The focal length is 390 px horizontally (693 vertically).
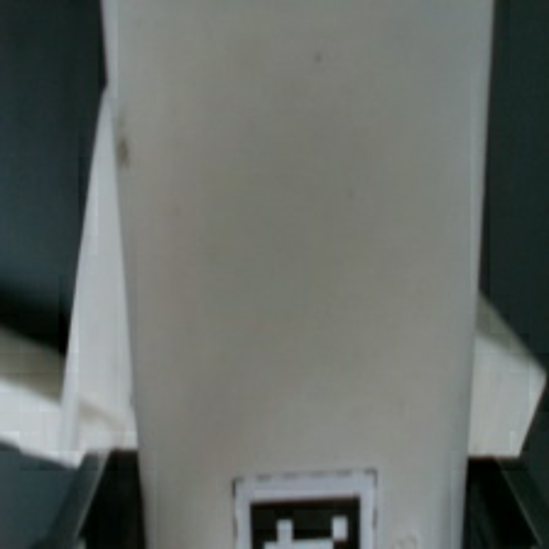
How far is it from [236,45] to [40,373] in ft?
0.739

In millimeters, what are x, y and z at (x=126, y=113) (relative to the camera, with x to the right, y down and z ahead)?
(-25, -15, 65)

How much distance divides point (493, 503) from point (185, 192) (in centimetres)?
6.7

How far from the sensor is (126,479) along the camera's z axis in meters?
0.078

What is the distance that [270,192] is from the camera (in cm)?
6.7

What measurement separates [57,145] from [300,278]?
21.2 cm

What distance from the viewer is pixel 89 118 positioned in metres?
0.225

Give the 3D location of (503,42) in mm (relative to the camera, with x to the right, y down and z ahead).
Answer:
(125, -71, 215)

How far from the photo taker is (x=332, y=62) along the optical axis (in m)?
0.065

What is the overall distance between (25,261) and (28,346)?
0.031 metres

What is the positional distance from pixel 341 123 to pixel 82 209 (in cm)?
21.1

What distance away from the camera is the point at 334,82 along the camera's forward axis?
65 mm

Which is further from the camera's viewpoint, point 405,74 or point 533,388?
point 533,388

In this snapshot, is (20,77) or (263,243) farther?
(20,77)

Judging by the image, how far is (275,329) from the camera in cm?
7.0

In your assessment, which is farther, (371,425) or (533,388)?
(533,388)

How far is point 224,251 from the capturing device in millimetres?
68

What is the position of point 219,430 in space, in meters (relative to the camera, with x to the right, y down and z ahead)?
(-0.011, 0.017, 0.072)

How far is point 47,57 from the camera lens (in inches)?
8.64

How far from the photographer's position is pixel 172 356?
70 mm
